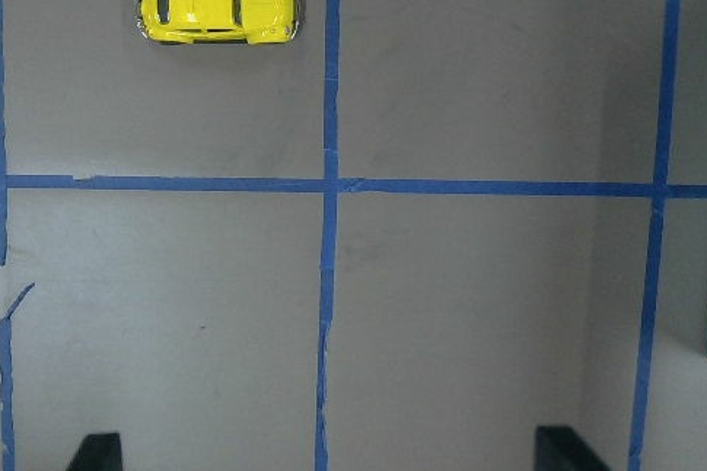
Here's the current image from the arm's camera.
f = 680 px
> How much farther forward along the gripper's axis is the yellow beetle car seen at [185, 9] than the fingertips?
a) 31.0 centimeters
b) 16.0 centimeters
a
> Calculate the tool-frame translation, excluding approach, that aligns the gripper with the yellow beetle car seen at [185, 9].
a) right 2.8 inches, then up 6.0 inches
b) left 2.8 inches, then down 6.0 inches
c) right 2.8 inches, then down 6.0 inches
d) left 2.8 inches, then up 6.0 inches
d
